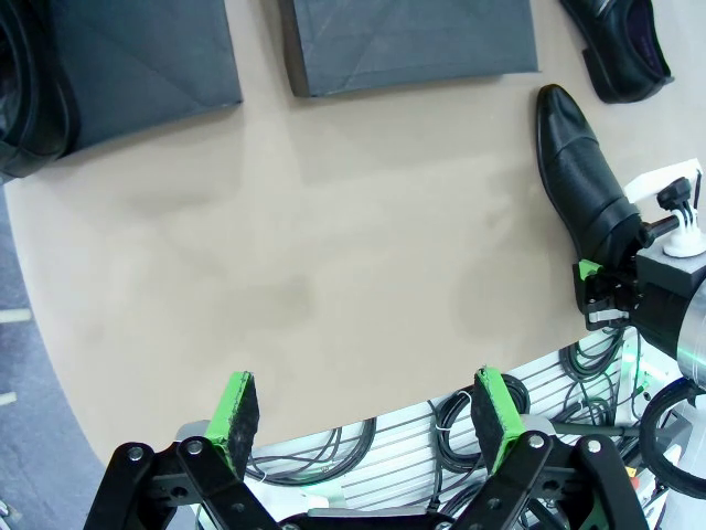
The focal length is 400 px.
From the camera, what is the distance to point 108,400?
0.335 meters

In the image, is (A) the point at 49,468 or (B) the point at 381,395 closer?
(B) the point at 381,395

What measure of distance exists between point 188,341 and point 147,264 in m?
0.080

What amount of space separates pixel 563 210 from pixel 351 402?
11.70 inches

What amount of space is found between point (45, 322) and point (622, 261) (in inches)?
22.40

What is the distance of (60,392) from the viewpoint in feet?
3.690

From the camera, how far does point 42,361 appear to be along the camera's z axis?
1094 mm

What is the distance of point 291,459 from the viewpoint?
53.4 centimetres

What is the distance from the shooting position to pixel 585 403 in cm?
65.0

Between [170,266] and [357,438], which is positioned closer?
[170,266]

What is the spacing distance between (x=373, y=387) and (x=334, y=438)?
0.208m

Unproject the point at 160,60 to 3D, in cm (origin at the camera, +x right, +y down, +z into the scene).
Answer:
(-13.7, -14.9, 23.4)

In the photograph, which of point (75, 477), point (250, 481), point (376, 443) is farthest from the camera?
point (75, 477)

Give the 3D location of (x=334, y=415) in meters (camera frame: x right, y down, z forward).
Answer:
(-0.018, 0.149, 0.387)

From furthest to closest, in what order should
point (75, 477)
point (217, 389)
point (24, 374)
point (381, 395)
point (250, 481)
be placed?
point (75, 477) → point (24, 374) → point (250, 481) → point (381, 395) → point (217, 389)

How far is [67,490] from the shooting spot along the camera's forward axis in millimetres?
1187

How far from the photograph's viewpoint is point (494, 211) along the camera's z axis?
386mm

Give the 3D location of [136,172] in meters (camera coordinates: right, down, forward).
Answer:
(-0.190, -0.085, 0.308)

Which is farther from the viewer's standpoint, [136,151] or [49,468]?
[49,468]

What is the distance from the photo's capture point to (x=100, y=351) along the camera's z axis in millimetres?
326

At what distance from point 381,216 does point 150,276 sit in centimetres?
21.7

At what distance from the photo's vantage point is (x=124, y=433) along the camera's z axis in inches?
13.52

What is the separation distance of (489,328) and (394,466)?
31.6 centimetres
